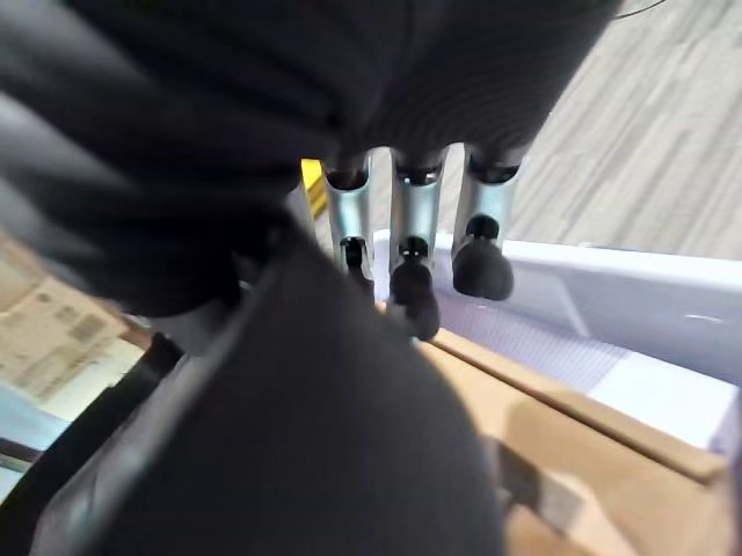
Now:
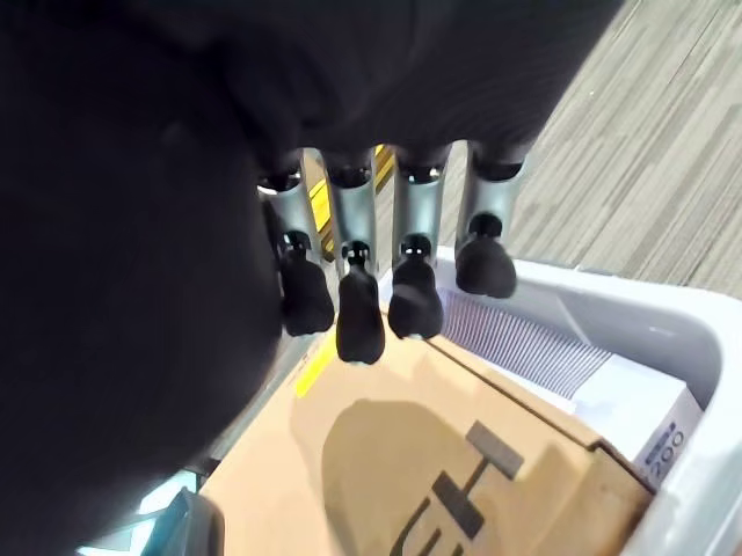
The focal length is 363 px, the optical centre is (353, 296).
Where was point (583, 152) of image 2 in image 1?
[540, 168]
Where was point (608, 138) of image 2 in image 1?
[564, 156]
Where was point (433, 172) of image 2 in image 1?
on the gripper
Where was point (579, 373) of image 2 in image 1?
[590, 375]
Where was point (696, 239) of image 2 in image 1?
[653, 253]
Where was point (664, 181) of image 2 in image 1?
[620, 197]
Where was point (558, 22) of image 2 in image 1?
on the gripper
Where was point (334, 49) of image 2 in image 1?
on the gripper
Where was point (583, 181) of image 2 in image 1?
[541, 195]
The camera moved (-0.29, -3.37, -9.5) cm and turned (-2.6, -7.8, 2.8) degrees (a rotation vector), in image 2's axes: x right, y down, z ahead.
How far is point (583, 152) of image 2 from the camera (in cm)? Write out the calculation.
Same point in image 1: (540, 168)
Lens distortion: small
With the camera's turn undone = (540, 168) rotated by (2.6, 7.8, -2.8) degrees = (604, 126)
Shift in y = 126 - 152 = -26 px
Pixels from centre = 126 - 296 = -170 px
Depth = (focal length * move down - pixels from centre * move ahead) / shift = (363 * (-3.37) - (-170) * (-9.5)) / (-26) = (-1223.31 - 1615) / (-26) = -2838.31 / (-26) = 109.2 cm
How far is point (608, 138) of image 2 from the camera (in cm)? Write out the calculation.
Same point in image 1: (564, 156)
Lens distortion: small
With the camera's turn undone = (564, 156) rotated by (2.6, 7.8, -2.8) degrees = (633, 109)
Shift in y = 109 - 138 = -29 px
Pixels from centre = 109 - 296 = -187 px
Depth = (focal length * move down - pixels from centre * move ahead) / shift = (363 * (-3.37) - (-187) * (-9.5)) / (-29) = (-1223.31 - 1776.5) / (-29) = -2999.81 / (-29) = 103.4 cm
